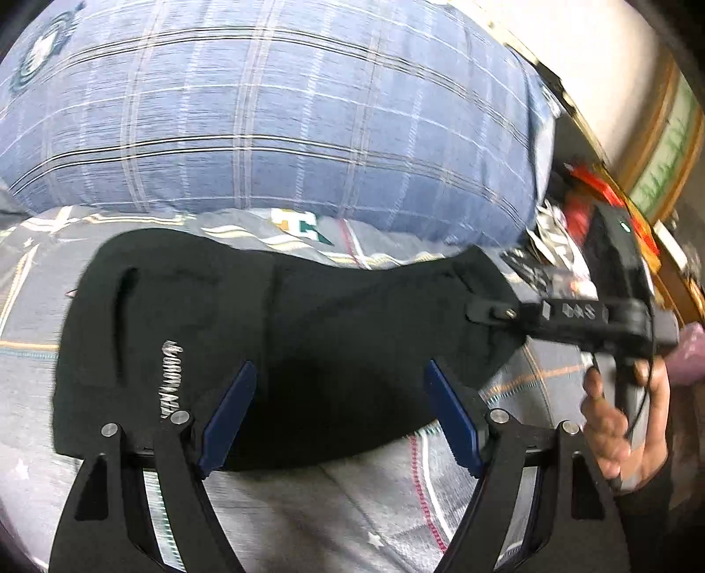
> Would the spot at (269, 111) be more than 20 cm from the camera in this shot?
yep
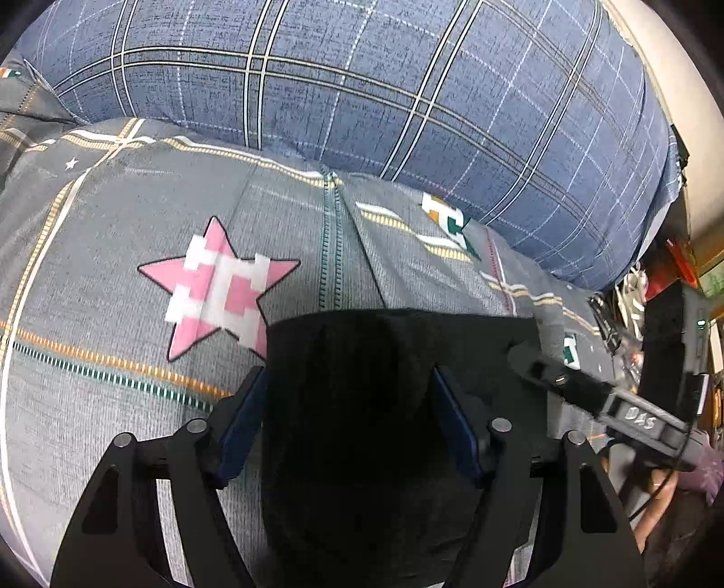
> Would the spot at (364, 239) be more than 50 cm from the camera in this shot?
nope
